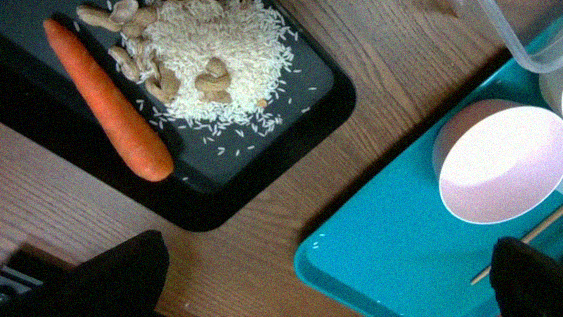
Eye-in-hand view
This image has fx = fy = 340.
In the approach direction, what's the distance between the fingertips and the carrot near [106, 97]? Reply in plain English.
Along the gripper's pointing direction, the carrot near [106, 97] lies ahead of the fingertips by 0.158 m.
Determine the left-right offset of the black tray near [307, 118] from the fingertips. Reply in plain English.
Taken left-right from the claw, the black tray near [307, 118] is located 0.020 m to the left.
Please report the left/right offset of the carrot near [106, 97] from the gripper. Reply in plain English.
The left/right gap between the gripper fingers and the carrot near [106, 97] measures 0.162 m to the left.
